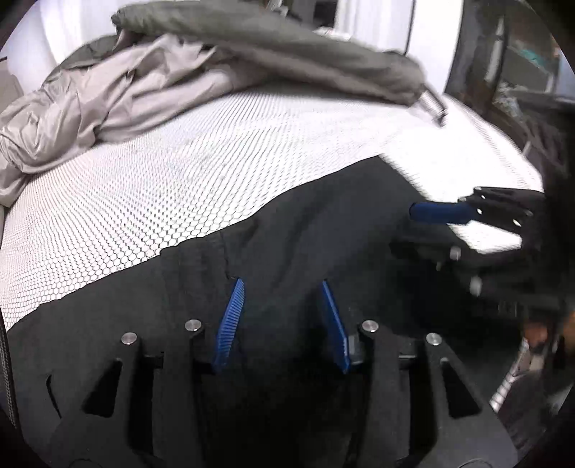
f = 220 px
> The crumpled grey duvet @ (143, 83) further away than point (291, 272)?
Yes
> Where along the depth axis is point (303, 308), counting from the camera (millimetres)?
Approx. 146 millimeters
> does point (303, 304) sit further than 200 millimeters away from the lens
No
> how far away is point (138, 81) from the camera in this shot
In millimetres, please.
Approx. 336 millimeters
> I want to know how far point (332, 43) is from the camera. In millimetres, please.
Approx. 353 millimeters
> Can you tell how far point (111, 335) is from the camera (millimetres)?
Approx. 125 millimeters
